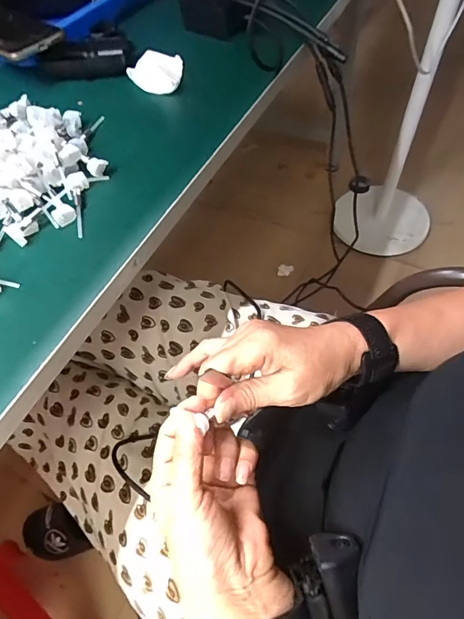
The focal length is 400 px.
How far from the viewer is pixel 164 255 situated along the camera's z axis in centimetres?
114.0

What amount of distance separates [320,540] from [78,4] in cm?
68.6

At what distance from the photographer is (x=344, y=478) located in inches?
12.14

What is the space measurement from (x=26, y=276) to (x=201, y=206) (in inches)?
41.15

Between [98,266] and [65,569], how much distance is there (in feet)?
2.70

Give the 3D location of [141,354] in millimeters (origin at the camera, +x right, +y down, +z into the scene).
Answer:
(-111, 55, 488)

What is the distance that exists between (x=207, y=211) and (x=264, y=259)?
12.36 inches

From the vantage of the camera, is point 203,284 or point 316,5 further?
point 316,5

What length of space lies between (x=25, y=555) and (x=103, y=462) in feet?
1.99

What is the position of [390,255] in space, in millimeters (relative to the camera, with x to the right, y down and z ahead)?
(456, -155, 1148)

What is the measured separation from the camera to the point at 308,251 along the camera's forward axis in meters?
1.12

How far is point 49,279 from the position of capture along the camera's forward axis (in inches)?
13.06

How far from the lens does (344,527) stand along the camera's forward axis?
0.28 metres

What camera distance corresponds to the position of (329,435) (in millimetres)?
344

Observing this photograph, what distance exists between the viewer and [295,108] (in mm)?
1201

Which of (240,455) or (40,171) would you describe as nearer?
(240,455)

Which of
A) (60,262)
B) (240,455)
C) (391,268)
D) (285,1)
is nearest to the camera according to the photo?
(240,455)

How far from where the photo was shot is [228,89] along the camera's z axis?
1.433 ft

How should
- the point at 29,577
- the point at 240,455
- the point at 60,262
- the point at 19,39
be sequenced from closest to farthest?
the point at 240,455, the point at 60,262, the point at 19,39, the point at 29,577

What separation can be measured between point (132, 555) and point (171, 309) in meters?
0.26

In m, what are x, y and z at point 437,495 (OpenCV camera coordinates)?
(0.123, 0.112, 0.240)

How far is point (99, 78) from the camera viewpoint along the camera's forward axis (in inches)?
19.09

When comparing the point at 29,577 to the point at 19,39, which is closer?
the point at 19,39
